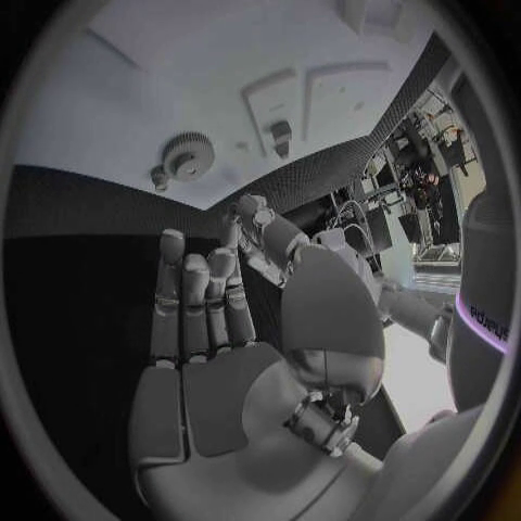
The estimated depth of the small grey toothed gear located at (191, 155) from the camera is 132 mm.
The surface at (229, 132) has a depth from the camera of 143 mm.
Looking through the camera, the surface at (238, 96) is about 104 mm away.
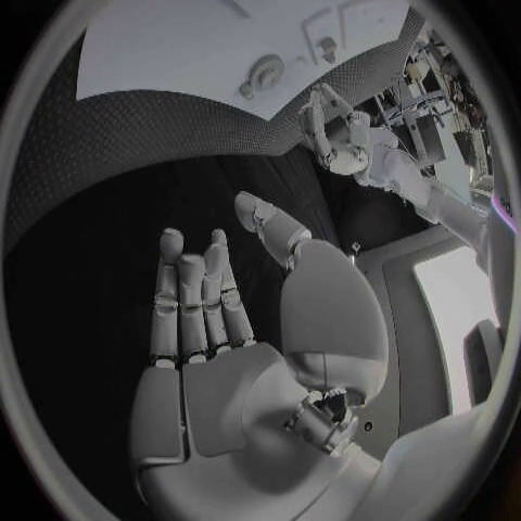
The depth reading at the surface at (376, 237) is 2568 mm.
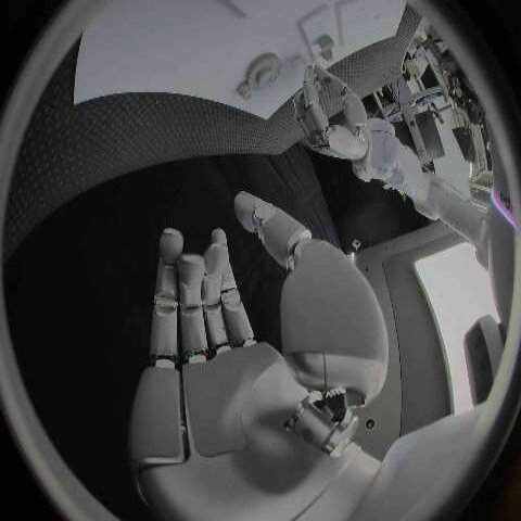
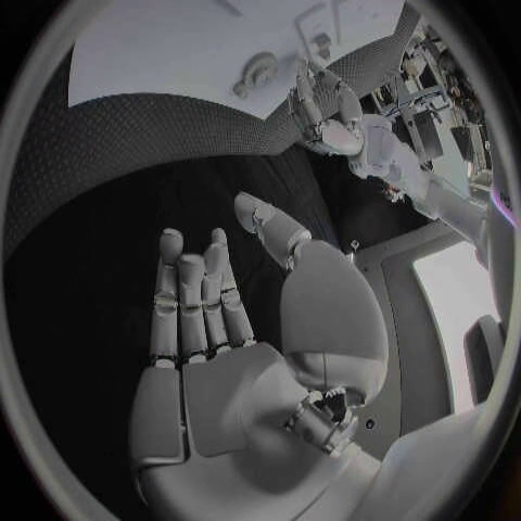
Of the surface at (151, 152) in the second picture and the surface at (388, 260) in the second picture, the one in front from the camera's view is the surface at (151, 152) in the second picture.
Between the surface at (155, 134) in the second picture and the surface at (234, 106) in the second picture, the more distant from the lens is the surface at (234, 106) in the second picture.
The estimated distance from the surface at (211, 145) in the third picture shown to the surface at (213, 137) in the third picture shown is 28 mm.
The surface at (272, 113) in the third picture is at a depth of 303 mm.
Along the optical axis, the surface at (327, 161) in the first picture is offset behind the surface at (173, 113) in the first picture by 210 mm.
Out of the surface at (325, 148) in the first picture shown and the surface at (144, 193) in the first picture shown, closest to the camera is the surface at (144, 193) in the first picture shown.
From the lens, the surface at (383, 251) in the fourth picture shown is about 2398 mm away.
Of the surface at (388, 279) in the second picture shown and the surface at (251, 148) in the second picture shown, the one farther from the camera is the surface at (388, 279) in the second picture shown.
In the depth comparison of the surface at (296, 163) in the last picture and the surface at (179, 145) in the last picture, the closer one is the surface at (179, 145) in the last picture.
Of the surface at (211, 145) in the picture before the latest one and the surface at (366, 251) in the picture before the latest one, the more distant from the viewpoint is the surface at (366, 251) in the picture before the latest one.
